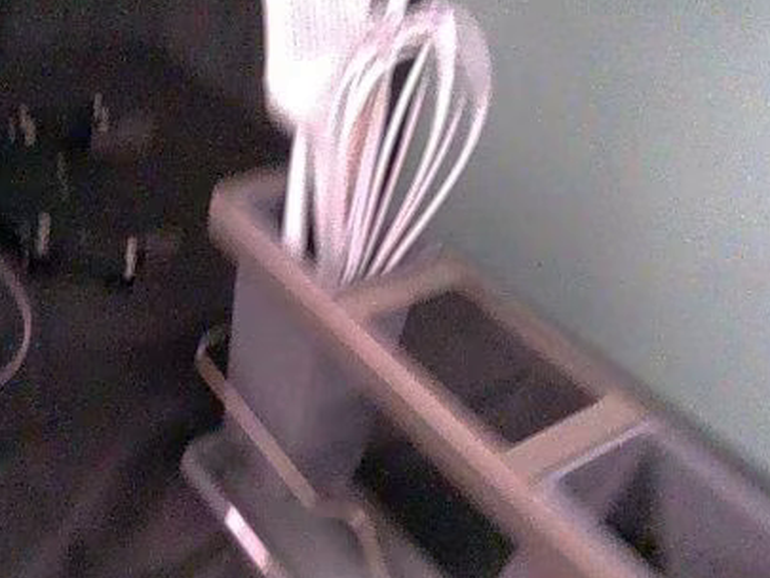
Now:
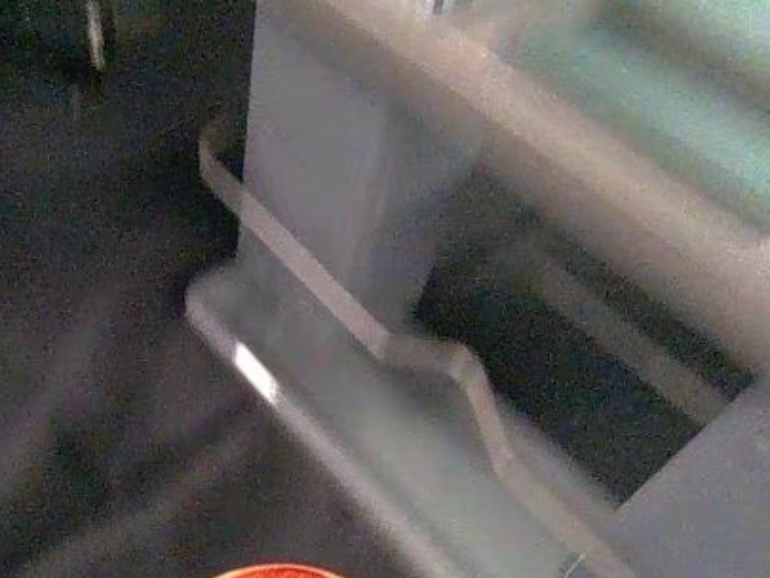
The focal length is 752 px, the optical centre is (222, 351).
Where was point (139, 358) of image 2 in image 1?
[143, 501]
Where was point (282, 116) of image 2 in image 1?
[252, 336]
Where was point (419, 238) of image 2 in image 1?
[349, 426]
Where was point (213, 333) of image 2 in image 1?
[201, 483]
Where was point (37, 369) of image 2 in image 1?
[62, 504]
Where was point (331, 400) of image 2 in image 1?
[288, 545]
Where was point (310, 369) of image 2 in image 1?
[274, 519]
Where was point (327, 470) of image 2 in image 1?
out of view
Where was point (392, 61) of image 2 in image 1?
[309, 320]
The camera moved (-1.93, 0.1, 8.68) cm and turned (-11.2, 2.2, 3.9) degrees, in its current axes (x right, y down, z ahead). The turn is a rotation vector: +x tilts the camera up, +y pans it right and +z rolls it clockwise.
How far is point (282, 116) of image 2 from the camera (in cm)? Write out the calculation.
Match in image 1: (252, 336)
Lens distortion: small
Corrected for the turn = (252, 336) rotated by (11.2, -2.2, -3.9) degrees = (217, 186)
Disparity in y = 186 - 116 = 70 px
Pixels from centre = 186 - 351 = -165 px
Depth = (focal length * move down - pixels from centre * move ahead) / disparity = (752 * 0.1 - (-165) * 8.68) / 70 = (75.2 - (-1432.2)) / 70 = 1507.4 / 70 = 21.5 cm
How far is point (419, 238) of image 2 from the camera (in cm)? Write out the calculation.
Match in image 1: (349, 426)
Lens distortion: small
Corrected for the turn = (349, 426) rotated by (11.2, -2.2, -3.9) degrees = (319, 271)
Disparity in x = 319 - 419 = -100 px
Pixels from centre = 319 - 222 = 97 px
Depth = (focal length * move right - pixels from centre * move ahead) / disparity = (752 * (-1.93) - 97 * 8.68) / (-100) = (-1451.36 - 841.96) / (-100) = -2293.32 / (-100) = 22.9 cm
